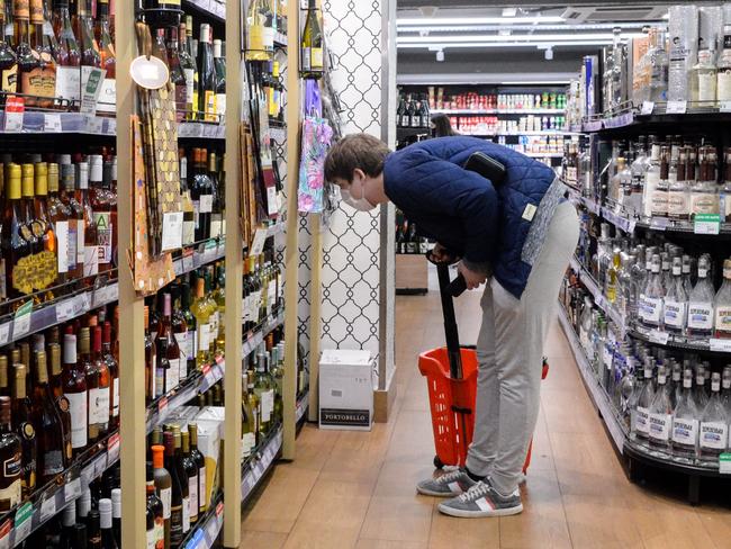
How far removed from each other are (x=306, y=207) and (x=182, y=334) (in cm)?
124

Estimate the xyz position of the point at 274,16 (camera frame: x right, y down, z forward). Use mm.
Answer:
(-382, -1088, 3936)

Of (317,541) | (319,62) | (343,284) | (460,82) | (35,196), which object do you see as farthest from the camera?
(460,82)

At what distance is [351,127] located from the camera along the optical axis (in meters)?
5.07

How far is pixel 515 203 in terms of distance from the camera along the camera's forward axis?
136 inches

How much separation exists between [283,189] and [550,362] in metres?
3.16

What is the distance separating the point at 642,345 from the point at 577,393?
1657 mm

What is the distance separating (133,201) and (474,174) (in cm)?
145

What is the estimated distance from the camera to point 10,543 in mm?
1999

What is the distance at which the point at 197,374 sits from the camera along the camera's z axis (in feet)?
10.6

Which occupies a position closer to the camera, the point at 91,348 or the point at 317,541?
the point at 91,348

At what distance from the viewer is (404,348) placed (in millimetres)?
7234

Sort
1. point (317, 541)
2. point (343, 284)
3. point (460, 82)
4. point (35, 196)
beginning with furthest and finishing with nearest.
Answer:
point (460, 82) > point (343, 284) > point (317, 541) > point (35, 196)

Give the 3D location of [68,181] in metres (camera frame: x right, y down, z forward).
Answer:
(-0.80, -0.25, 2.52)

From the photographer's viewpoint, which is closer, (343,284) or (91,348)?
(91,348)

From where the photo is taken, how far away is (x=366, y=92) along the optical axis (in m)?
5.02

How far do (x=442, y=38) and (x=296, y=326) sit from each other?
9.18m

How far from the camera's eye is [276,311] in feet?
14.7

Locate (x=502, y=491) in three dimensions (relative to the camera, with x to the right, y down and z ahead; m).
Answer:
(0.55, 0.87, 3.76)

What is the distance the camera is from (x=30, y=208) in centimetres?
246

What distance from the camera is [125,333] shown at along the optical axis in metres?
2.33

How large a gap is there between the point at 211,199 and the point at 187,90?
47cm

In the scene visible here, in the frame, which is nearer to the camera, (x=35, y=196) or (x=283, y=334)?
(x=35, y=196)
